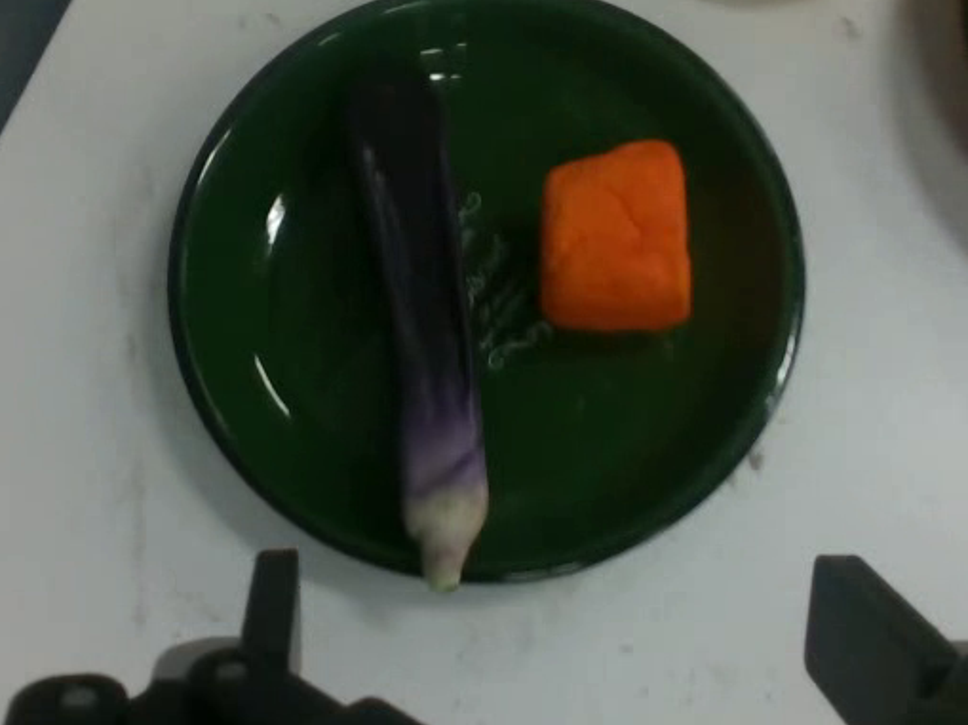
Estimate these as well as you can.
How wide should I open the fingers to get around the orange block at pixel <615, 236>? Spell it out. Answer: five centimetres
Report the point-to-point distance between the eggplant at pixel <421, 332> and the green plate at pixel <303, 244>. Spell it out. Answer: eight centimetres
